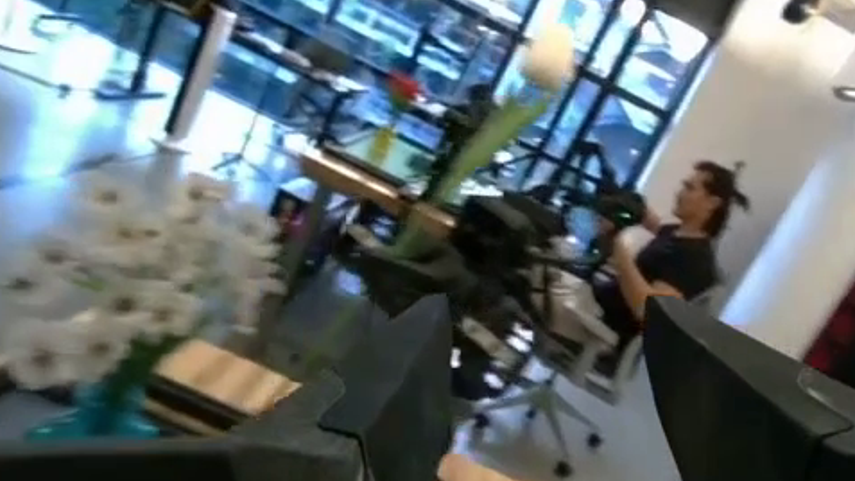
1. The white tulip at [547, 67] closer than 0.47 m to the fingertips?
yes
